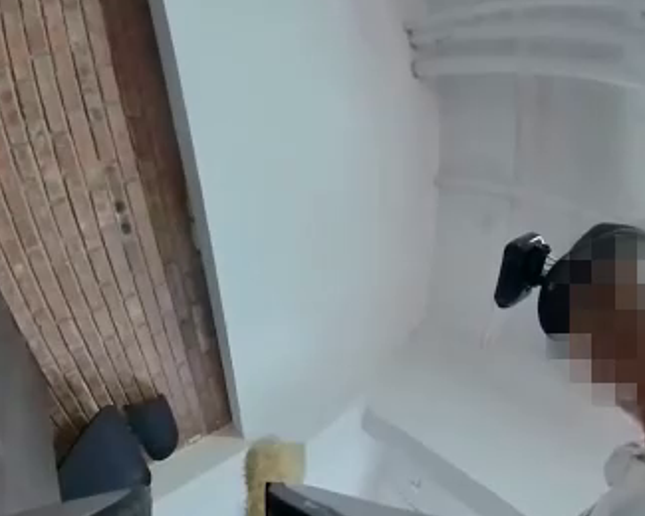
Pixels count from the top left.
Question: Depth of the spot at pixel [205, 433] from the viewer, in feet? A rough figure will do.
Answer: 4

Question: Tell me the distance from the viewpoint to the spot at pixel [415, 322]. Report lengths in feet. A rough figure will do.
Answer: 8

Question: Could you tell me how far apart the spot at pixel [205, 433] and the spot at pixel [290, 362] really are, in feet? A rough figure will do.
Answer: 2

